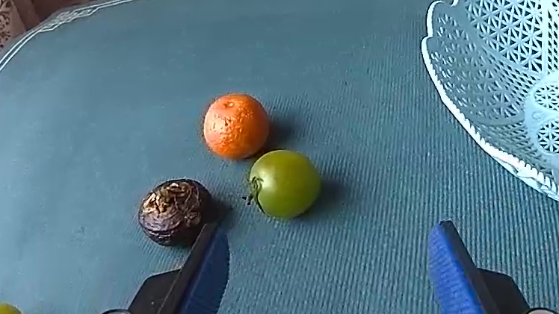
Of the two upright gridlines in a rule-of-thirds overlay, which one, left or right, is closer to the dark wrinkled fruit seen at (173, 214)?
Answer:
left
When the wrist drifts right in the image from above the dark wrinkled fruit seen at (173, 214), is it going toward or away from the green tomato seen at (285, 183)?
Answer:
toward
